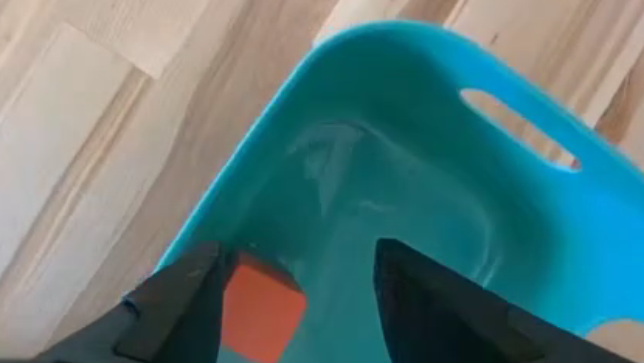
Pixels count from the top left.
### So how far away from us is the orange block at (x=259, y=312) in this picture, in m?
Approximately 0.179 m.

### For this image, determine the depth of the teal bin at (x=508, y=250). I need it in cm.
Depth: 23.4 cm.

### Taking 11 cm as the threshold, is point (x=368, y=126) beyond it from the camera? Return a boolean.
True

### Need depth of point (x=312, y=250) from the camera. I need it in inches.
I'd say 8.5 in.

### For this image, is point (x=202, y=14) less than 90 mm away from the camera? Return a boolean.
False

